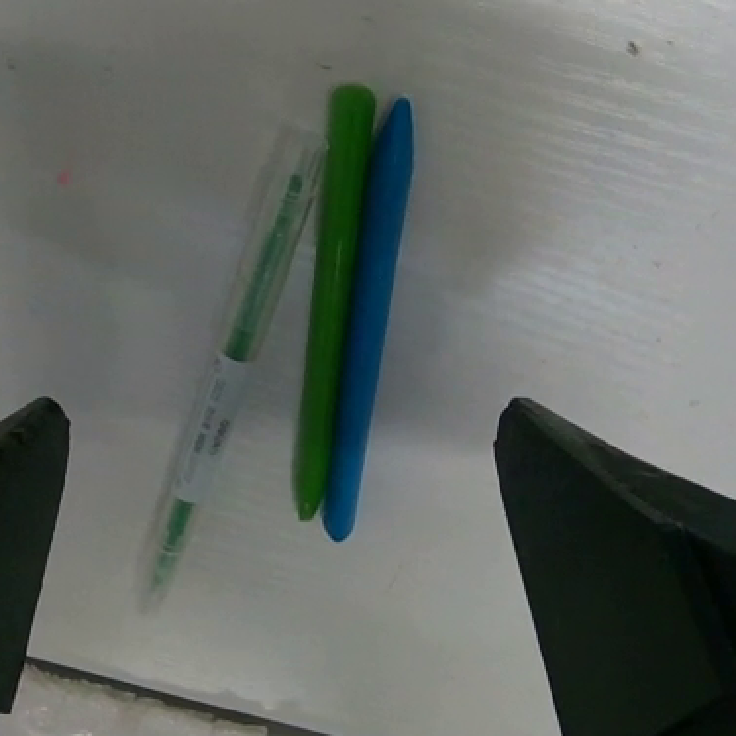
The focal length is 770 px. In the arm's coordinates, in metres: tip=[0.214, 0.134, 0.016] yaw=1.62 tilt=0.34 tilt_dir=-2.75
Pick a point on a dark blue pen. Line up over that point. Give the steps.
Dark blue pen: at (387, 191)
Spot straight below the gripper: (296, 329)
Error right in the picture ≈ 0.019 m
Error up in the picture ≈ 0.036 m
Picture right, in the arm's axes = (cos(yaw), sin(yaw)) = (cos(1.62), sin(1.62)) = (-0.049, 0.999)
Picture up, in the arm's axes = (-sin(yaw), cos(yaw)) = (-0.999, -0.049)
Move = error right × picture right + error up × picture up = 0.019 × (-0.049, 0.999) + 0.036 × (-0.999, -0.049) = (-0.037, 0.017) m
New position = tip + move = (0.214, 0.134) + (-0.037, 0.017) = (0.177, 0.151) m
Length of the move = √((-0.037)² + 0.017²) = 0.041 m
Lined up already (within 0.02 m)? 0.041 ≥ 0.02, so no
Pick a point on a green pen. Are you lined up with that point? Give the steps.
Green pen: at (352, 105)
Spot straight below the gripper: (296, 329)
Error right in the picture ≈ 0.012 m
Error up in the picture ≈ 0.053 m
Picture right, in the arm's axes = (cos(yaw), sin(yaw)) = (cos(1.62), sin(1.62)) = (-0.049, 0.999)
Picture up, in the arm's axes = (-sin(yaw), cos(yaw)) = (-0.999, -0.049)
Move = error right × picture right + error up × picture up = 0.012 × (-0.049, 0.999) + 0.053 × (-0.999, -0.049) = (-0.054, 0.009) m
New position = tip + move = (0.214, 0.134) + (-0.054, 0.009) = (0.160, 0.143) m
Length of the move = √((-0.054)² + 0.009²) = 0.055 m
Lined up (within 0.02 m)? 0.055 ≥ 0.02, so no
